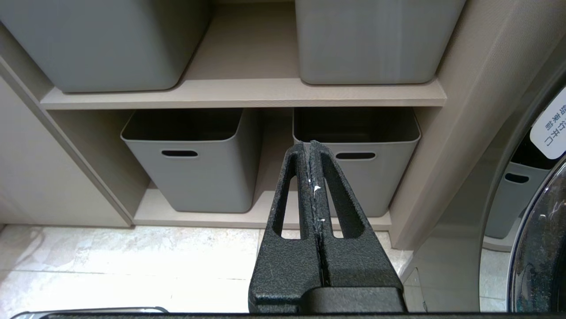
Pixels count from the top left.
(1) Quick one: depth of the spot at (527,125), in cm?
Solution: 29.0 cm
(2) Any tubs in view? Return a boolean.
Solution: true
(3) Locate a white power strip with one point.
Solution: I can't spot any white power strip.
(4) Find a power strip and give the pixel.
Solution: I can't tell, because I don't see any power strip.
